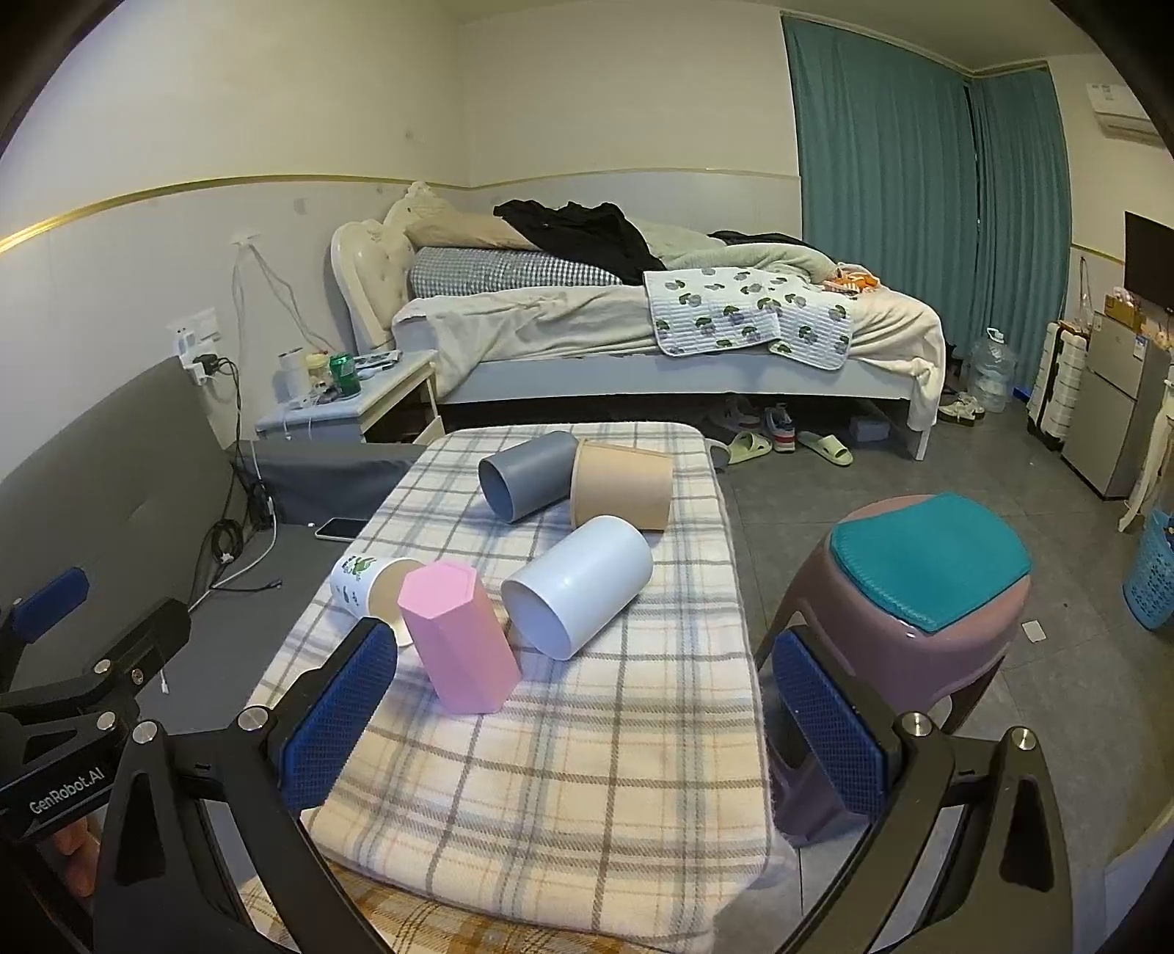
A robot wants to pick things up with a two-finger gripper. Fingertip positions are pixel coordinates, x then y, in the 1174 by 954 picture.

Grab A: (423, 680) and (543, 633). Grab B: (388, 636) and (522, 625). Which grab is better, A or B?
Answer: B

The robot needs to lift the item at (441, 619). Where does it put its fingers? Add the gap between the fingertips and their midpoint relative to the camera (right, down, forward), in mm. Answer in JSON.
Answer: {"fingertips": [[398, 648], [508, 605]], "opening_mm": 77, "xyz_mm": [-83, 84, 265]}

